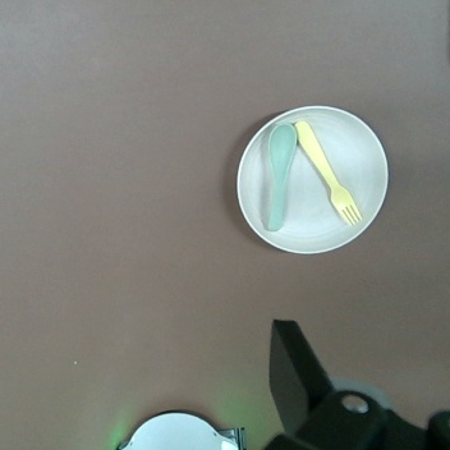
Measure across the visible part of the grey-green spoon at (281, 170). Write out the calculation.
Physical span ≈ 13.9 cm
Opposite edges: (281, 227), (282, 124)
Span in the image = √((282 − 281)² + (227 − 124)²) = 103 px
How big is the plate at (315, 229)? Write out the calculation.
Physical span ≈ 19.7 cm
Opposite edges: (238, 179), (386, 179)
Span in the image = 386 − 238 = 148 px
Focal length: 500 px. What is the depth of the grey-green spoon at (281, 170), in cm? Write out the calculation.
Distance from the camera = focal length × physical span / span in the image = 500 × 13.9 / 103 = 67.5 cm
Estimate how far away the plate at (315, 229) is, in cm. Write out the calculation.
Distance from the camera = focal length × physical span / span in the image = 500 × 19.7 / 148 = 66.6 cm
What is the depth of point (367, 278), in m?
0.695
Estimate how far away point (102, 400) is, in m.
0.730
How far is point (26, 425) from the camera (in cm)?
73.8
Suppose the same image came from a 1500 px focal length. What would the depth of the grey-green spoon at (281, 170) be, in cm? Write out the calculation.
Distance from the camera = focal length × physical span / span in the image = 1500 × 13.9 / 103 = 202.4 cm
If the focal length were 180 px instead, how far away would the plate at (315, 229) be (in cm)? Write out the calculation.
Distance from the camera = focal length × physical span / span in the image = 180 × 19.7 / 148 = 24.0 cm
